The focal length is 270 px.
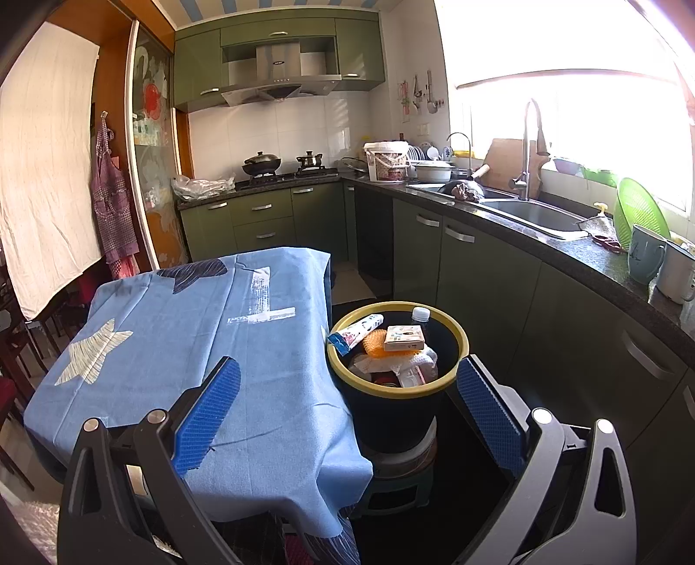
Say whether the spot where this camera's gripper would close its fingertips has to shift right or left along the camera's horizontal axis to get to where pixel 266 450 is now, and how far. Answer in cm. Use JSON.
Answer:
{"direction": "left", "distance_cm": 7.8}

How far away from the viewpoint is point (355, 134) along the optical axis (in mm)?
2296

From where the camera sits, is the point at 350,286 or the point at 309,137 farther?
the point at 309,137

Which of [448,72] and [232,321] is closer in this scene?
[232,321]

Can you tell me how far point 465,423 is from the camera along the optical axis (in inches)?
33.64

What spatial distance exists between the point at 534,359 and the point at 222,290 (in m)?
0.736

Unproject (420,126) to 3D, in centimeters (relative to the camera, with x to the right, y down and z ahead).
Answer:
(55.5, -117.4, 166.1)

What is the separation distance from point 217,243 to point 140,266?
27.56 inches

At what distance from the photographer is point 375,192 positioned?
136.1 cm

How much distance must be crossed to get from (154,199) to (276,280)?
1.444 m

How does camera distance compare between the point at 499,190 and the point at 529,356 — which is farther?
the point at 499,190

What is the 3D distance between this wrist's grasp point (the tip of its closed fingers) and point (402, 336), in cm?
28.7

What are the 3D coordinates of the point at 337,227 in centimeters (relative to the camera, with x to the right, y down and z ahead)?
(-5.6, -46.6, 209.6)

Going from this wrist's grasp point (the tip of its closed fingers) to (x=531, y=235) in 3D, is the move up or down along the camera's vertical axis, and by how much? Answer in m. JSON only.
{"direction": "up", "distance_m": 0.148}

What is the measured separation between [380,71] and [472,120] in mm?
1032

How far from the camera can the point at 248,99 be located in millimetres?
1813

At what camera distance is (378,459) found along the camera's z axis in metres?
0.473

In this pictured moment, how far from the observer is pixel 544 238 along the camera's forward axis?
458 mm

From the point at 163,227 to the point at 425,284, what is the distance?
1.636 m

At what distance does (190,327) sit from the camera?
1.363 feet

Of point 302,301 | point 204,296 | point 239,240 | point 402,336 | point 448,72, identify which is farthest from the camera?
point 239,240

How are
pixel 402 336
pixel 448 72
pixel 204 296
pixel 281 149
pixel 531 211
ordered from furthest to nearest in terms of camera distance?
1. pixel 281 149
2. pixel 448 72
3. pixel 531 211
4. pixel 204 296
5. pixel 402 336

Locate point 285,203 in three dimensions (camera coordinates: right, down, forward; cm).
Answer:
(-44.4, -61.9, 191.4)

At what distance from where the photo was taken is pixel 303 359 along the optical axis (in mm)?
340

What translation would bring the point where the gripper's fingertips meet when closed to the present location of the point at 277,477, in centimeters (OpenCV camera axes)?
(-6.3, 13.9, 6.6)

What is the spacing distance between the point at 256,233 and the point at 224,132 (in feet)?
3.551

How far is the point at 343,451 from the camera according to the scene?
0.271 meters
